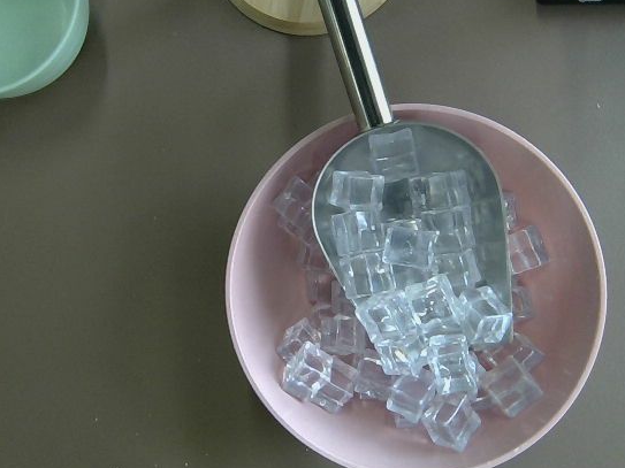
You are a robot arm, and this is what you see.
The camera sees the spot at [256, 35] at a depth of 39.0cm.
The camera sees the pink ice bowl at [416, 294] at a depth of 29.1cm.
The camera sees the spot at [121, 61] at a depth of 39.3cm.
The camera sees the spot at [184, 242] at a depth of 38.7cm.
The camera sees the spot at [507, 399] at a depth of 30.2cm.
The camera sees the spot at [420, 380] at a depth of 29.9cm.
